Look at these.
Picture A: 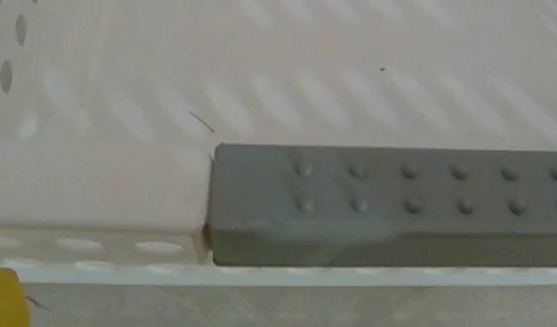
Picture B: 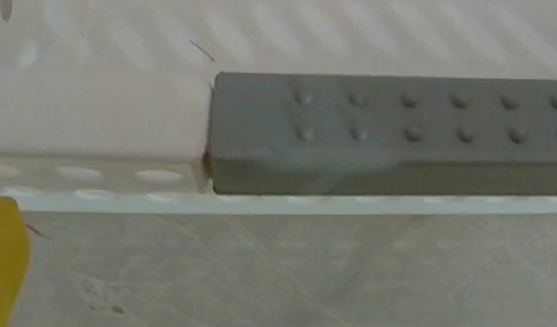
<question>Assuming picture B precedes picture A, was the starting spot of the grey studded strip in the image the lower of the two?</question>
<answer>no</answer>
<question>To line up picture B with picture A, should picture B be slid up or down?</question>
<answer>down</answer>
